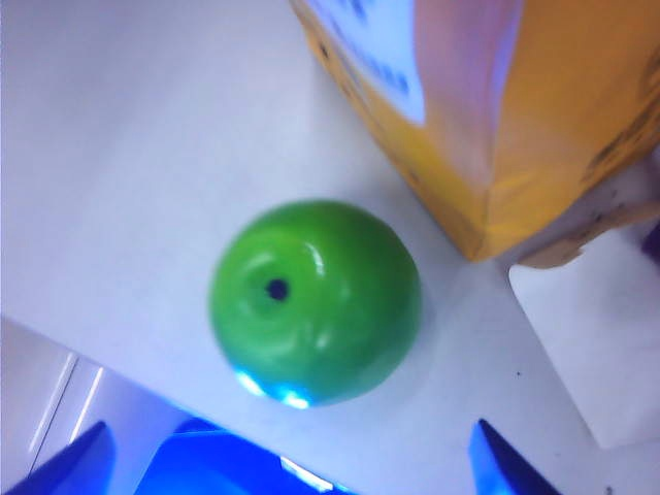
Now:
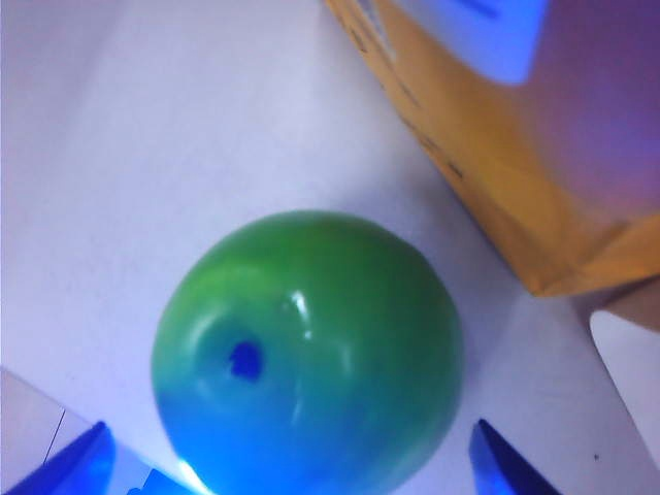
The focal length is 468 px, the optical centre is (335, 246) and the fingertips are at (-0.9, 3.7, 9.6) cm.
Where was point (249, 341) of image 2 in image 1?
[280, 277]
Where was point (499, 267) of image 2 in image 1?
[448, 246]
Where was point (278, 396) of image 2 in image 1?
[299, 311]
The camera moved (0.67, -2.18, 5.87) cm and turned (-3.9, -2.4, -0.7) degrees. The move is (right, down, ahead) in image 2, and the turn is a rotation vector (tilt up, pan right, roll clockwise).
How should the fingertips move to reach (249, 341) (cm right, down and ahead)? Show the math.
Same point in image 1: (280, 277)
Lens distortion: small
Corrected for the turn = (280, 277) rotated by (3.9, 2.4, 0.7) degrees = (300, 244)
Shift in y = 244 - 341 = -97 px
Pixels from centre = 244 - 246 = -2 px
Depth = (focal length * move down - pixels from centre * move ahead) / shift = (468 * (-2.18) - (-2) * 5.87) / (-97) = (-1020.24 - (-11.74)) / (-97) = -1008.5 / (-97) = 10.4 cm
Right of the camera = (x - centre x) * depth / focal length = (249 - 335) * 10.4 / 468 = -1.9 cm
Down from the camera = (y - centre y) * depth / focal length = (341 - 246) * 10.4 / 468 = 2.1 cm
Offset = (right, down, depth) - fingertips = (-1.9, 2.1, 10.4) - (-0.9, 3.7, 9.6) = (-1.0, -1.6, 0.8) cm
Would the fingertips close on that exact spot? no
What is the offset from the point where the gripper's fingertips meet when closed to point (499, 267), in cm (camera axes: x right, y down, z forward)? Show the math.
Same point in image 1: (448, 246)
Lens distortion: small
Corrected for the turn = (448, 246) rotated by (3.9, 2.4, 0.7) degrees = (469, 215)
Shift in y = 215 - 267 = -52 px
Pixels from centre = 215 - 246 = -31 px
Depth = (focal length * move down - pixels from centre * move ahead) / shift = (468 * (-2.18) - (-31) * 5.87) / (-52) = (-1020.24 - (-181.97)) / (-52) = -838.27 / (-52) = 16.1 cm
Right of the camera = (x - centre x) * depth / focal length = (499 - 335) * 16.1 / 468 = 5.6 cm
Down from the camera = (y - centre y) * depth / focal length = (267 - 246) * 16.1 / 468 = 0.7 cm
Offset = (right, down, depth) - fingertips = (5.6, 0.7, 16.1) - (-0.9, 3.7, 9.6) = (6.5, -3.0, 6.5) cm
Would the fingertips close on that exact spot? no
